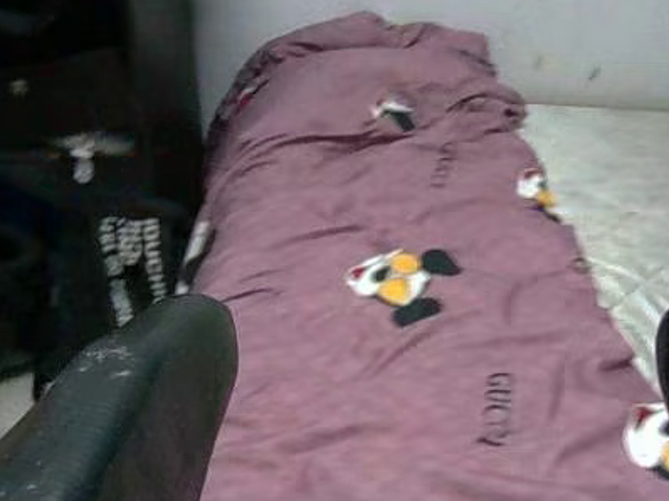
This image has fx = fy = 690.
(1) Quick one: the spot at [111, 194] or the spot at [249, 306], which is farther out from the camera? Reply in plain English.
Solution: Given the spot at [249, 306] and the spot at [111, 194], the farther one from the lens is the spot at [111, 194].
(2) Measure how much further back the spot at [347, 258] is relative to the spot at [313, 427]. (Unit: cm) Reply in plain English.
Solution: Compared with the spot at [313, 427], the spot at [347, 258] is farther from the lens by 23.5 centimetres.
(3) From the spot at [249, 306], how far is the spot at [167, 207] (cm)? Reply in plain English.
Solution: As the crow flies, the spot at [249, 306] to the spot at [167, 207] is 41.8 centimetres.
